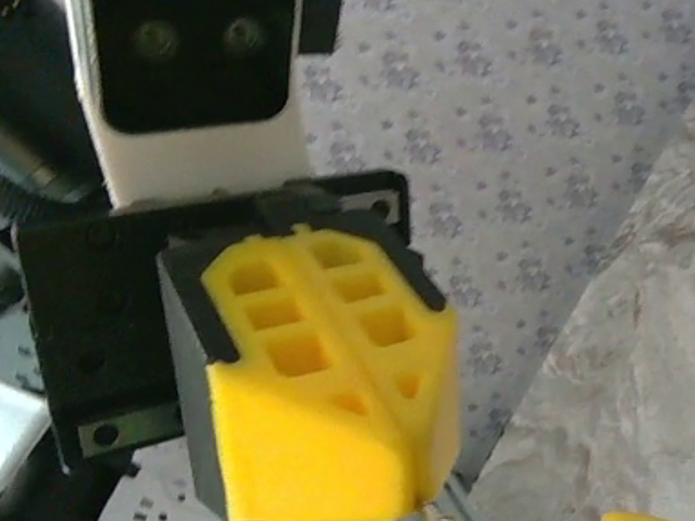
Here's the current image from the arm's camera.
<question>Range to the spot at <474, 471>?</question>
<answer>827mm</answer>
<question>Tell me the distance between the camera and the spot at <303, 334>.</question>
<answer>123mm</answer>
<question>What's the range from the camera to the spot at <162, 91>?</question>
<answer>138mm</answer>
<question>the spot at <209, 84> or the spot at <597, 57> nearer to camera</question>
<answer>The spot at <209, 84></answer>
<question>distance the spot at <162, 91> and the spot at <588, 53></question>
<answer>760mm</answer>
<question>How far is the spot at <467, 496> from the spot at <209, 84>?</question>
<answer>707mm</answer>
